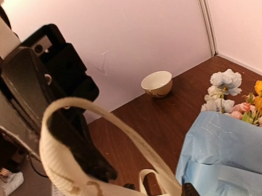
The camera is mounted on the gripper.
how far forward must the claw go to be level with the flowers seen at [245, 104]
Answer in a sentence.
Along the tool axis, the flowers seen at [245, 104] sits beyond the tool tip by 0.32 metres.
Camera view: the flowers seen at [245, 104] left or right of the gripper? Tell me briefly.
The flowers seen at [245, 104] lies to the gripper's right.
